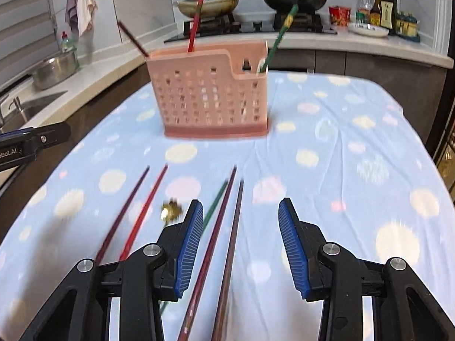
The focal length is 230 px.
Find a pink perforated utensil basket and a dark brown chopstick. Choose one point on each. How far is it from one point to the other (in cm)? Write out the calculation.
Pink perforated utensil basket: pixel (205, 94), depth ≈ 33.9 cm
Dark brown chopstick: pixel (223, 298), depth ≈ 17.9 cm
Offset across the image ≈ 22.1 cm
Depth offset = 33.9 - 17.9 = 16.0 cm
Total distance = √(offset across the image² + depth offset²) = √(22.1² + 16.0²) = 27.3 cm
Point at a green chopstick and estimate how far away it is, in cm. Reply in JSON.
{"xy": [291, 14], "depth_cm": 30.4}
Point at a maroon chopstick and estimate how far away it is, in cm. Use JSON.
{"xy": [124, 208], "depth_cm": 27.3}
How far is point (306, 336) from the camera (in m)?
0.14
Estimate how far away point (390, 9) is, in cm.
78.9
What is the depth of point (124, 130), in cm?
43.4
